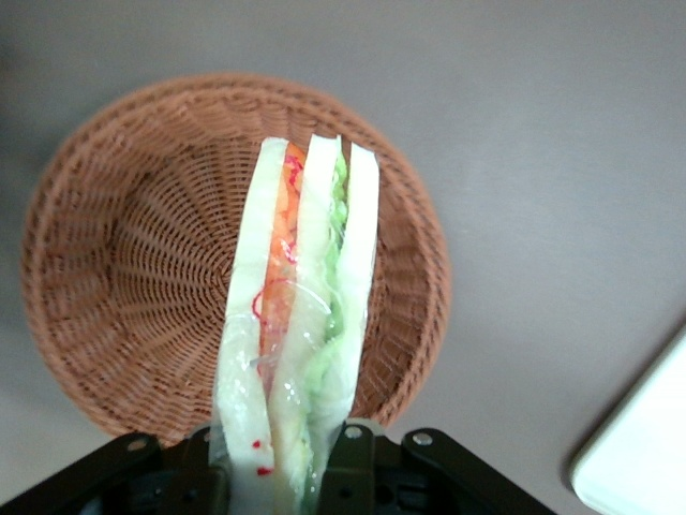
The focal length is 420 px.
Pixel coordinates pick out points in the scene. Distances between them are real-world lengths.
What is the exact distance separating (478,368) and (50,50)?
0.412m

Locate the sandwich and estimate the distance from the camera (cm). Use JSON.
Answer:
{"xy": [301, 310], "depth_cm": 12.2}

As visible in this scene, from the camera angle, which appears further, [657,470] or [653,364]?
[657,470]

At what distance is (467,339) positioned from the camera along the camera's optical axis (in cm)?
35.9

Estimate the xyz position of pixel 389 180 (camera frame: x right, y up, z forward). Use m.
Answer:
(0.028, 0.053, 0.267)

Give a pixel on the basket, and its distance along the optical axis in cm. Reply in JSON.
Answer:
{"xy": [129, 269], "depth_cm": 31.9}

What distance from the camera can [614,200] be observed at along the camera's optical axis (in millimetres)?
333

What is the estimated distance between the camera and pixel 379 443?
113 millimetres

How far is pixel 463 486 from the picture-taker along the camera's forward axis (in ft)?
0.302

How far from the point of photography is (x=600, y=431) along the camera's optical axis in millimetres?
383

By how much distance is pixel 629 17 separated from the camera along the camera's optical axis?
11.86 inches

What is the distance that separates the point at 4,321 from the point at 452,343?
0.373 metres

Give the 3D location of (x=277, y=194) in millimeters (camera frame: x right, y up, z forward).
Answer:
(-24, 23, 142)

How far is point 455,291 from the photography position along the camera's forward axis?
0.347m

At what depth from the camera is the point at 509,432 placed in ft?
1.256

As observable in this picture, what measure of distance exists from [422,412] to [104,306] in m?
0.282

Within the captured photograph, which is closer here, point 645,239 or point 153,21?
point 153,21

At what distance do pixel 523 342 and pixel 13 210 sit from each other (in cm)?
42.7

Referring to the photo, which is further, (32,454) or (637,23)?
(32,454)
